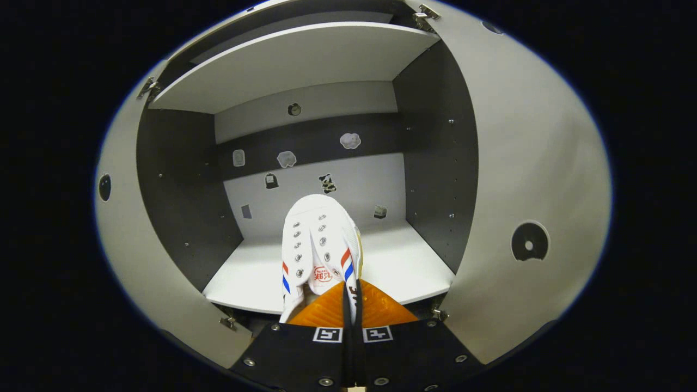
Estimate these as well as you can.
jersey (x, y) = Jersey not found
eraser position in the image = Not visible
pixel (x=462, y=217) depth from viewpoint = 218 mm
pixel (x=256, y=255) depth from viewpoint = 377 mm
